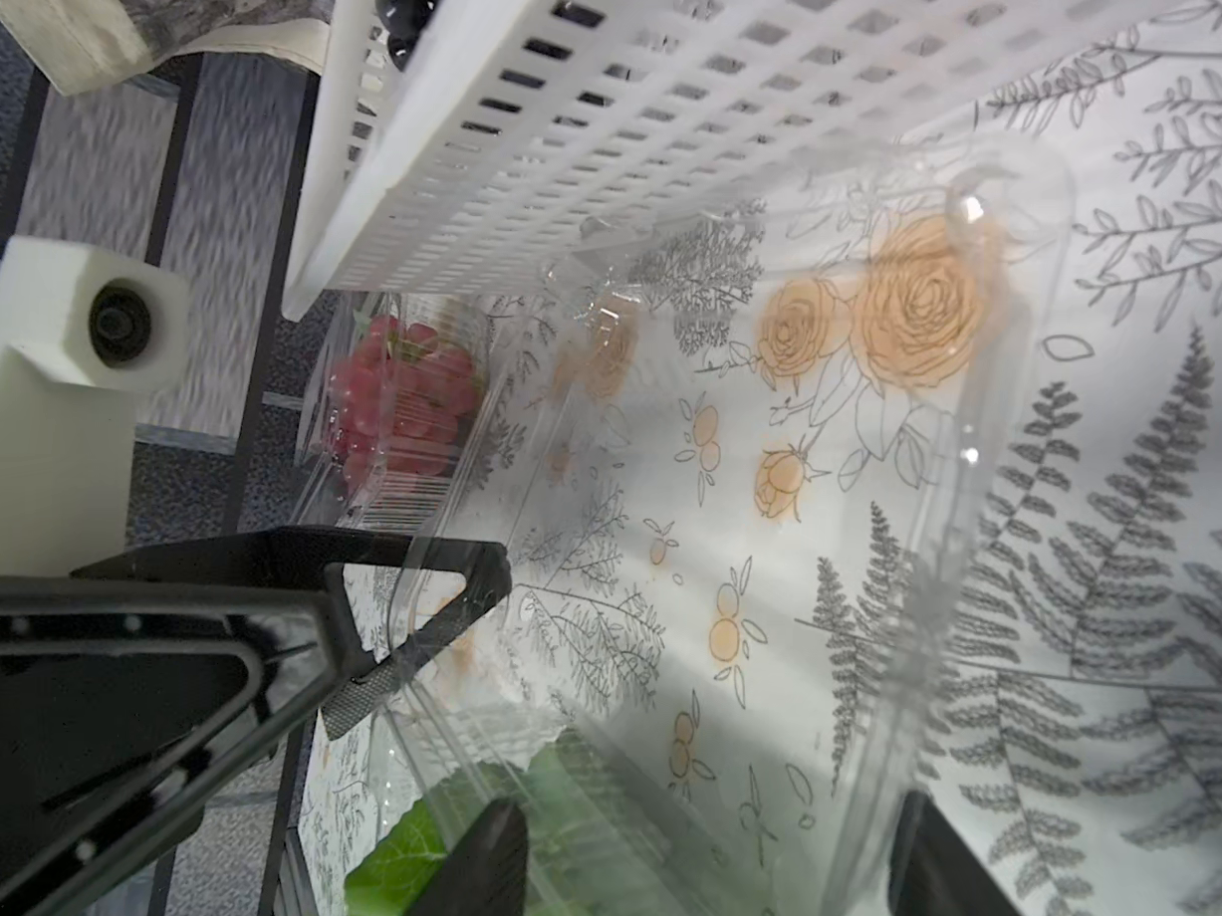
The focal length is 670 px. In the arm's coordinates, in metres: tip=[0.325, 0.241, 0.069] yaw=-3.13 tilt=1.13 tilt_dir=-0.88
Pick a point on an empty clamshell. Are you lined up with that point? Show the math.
Empty clamshell: at (872, 430)
Going straight down, the gripper lands at: (948, 796)
Offset right in the picture ≈ -0.009 m
Offset up in the picture ≈ 0.072 m
Picture right, in the arm's axes = (cos(yaw), sin(yaw)) = (cos(-3.13), sin(-3.13)) = (-1.000, -0.012)
Picture up, in the arm's axes = (-sin(yaw), cos(yaw)) = (0.012, -1.000)
Move = offset right · picture right + offset up · picture up = -0.009 · (-1.000, -0.012) + 0.072 · (0.012, -1.000) = (0.010, -0.072) m
New position = tip + move = (0.325, 0.241) + (0.010, -0.072) = (0.335, 0.169) m
Distance to move = √(0.010² + (-0.072)²) = 0.073 m
Lined up (within 0.02 m)? 0.073 ≥ 0.02, so no
